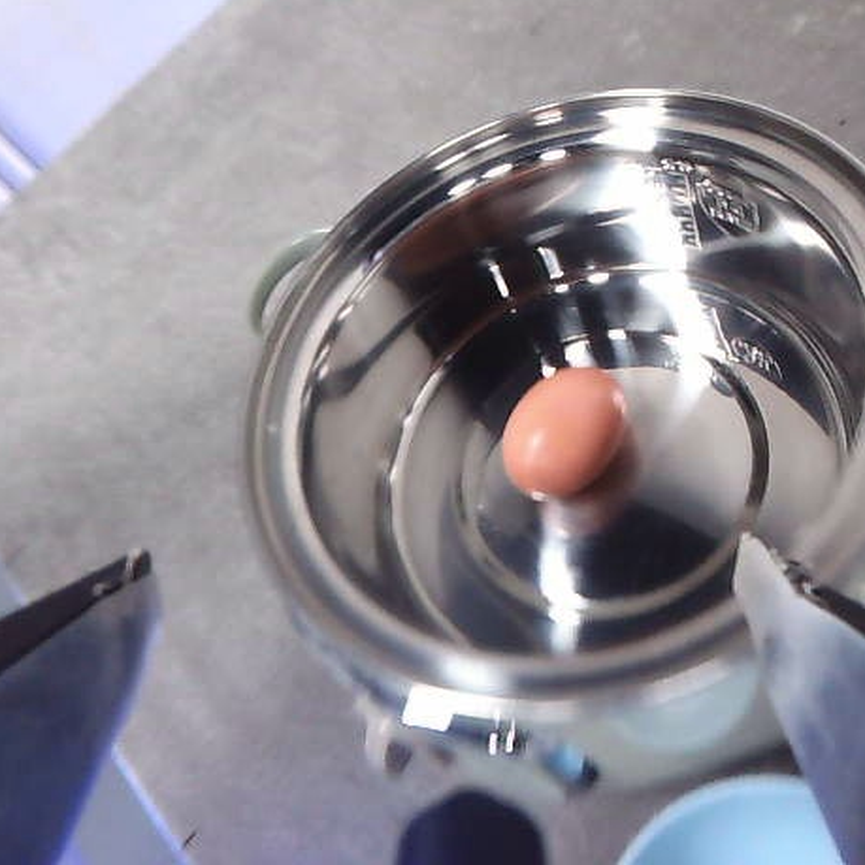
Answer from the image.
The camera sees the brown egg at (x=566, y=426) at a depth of 32.4 centimetres.
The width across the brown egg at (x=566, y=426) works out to 5.6 centimetres.
